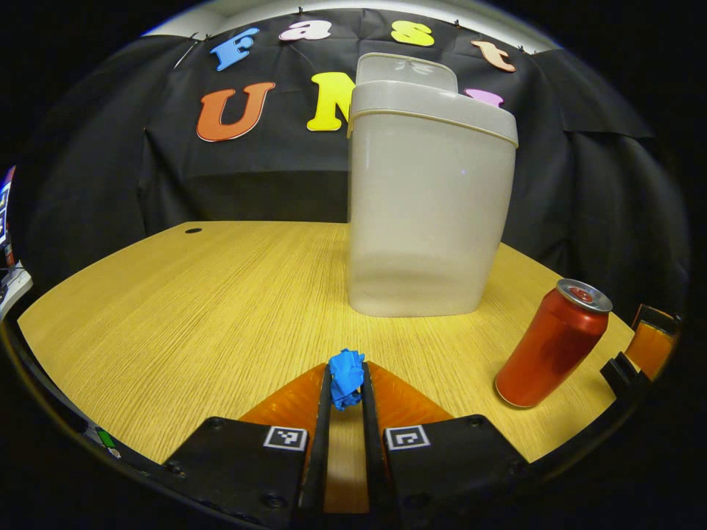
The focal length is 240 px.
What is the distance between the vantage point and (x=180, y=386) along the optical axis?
0.12 metres

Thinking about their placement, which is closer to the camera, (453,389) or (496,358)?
(453,389)

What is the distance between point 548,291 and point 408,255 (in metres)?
0.33

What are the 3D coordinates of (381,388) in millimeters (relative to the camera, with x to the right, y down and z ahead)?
(15, 76, 110)

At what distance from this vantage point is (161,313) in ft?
0.67

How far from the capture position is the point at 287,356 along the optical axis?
7.24 inches

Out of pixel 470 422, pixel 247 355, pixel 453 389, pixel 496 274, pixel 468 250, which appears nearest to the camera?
pixel 470 422

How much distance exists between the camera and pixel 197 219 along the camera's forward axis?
2.140 feet

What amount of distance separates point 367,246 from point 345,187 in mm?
464

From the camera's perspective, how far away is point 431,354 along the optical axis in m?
0.20

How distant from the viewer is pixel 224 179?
598 millimetres

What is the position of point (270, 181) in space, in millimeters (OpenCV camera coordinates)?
(-238, -276, 611)

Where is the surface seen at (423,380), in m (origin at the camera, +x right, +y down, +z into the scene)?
(0.059, 0.108, 0.166)

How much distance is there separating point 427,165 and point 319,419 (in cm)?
22.0

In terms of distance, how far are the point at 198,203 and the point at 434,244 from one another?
745 millimetres

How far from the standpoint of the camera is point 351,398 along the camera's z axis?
0.11 metres

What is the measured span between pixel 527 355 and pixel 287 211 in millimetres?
668

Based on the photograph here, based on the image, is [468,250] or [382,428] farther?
[468,250]

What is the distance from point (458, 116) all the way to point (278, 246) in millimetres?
402

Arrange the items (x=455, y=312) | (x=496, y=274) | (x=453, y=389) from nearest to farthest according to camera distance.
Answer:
(x=453, y=389) → (x=455, y=312) → (x=496, y=274)

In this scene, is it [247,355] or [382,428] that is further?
[247,355]

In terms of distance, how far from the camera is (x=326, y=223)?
2.176 ft

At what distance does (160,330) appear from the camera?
179 mm
